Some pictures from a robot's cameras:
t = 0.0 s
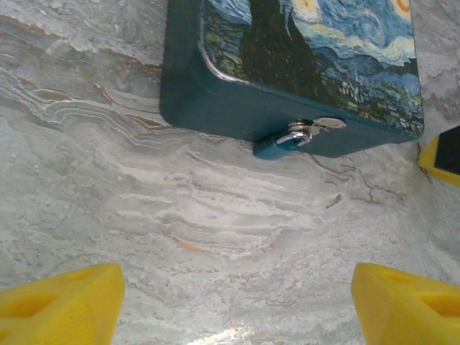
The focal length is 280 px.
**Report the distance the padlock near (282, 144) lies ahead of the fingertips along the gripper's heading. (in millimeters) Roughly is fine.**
Approximately 116 mm.

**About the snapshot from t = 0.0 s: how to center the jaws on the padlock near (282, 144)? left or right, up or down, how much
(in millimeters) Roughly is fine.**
31 mm to the right and 5 mm up.

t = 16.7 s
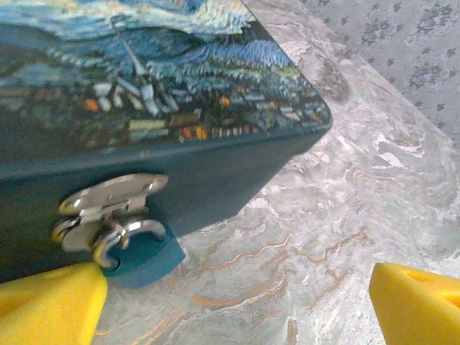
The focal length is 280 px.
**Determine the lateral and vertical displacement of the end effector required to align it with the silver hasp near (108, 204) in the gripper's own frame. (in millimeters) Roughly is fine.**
Correction is 30 mm to the left and 37 mm up.

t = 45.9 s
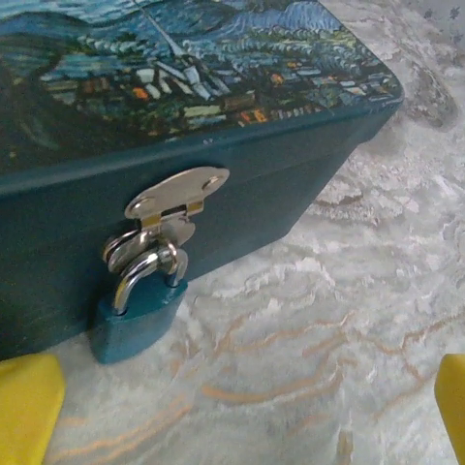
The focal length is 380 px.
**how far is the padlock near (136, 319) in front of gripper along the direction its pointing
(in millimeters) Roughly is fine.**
That'd be 7 mm.

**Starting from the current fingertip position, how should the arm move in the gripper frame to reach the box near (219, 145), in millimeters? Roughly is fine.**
Move the gripper 6 mm to the left, 56 mm up and 2 mm forward.

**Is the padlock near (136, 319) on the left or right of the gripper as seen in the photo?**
Going by the photo, left.

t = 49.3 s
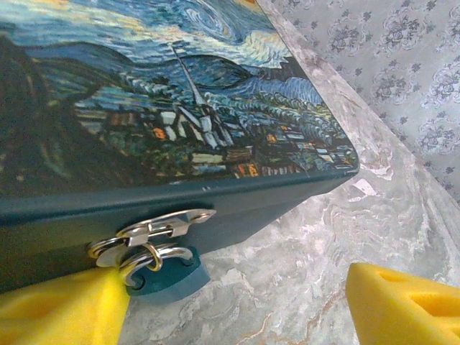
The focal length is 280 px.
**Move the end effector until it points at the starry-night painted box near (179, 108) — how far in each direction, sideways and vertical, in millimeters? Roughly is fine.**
Shift it 15 mm to the left and 55 mm up.

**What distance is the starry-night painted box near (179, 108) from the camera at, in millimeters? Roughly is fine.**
About 73 mm from the camera.

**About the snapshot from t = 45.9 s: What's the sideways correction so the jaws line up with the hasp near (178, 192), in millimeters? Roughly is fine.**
Around 14 mm to the left.

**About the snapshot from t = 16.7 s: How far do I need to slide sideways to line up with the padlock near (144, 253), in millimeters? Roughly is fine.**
My estimate is 29 mm to the left.

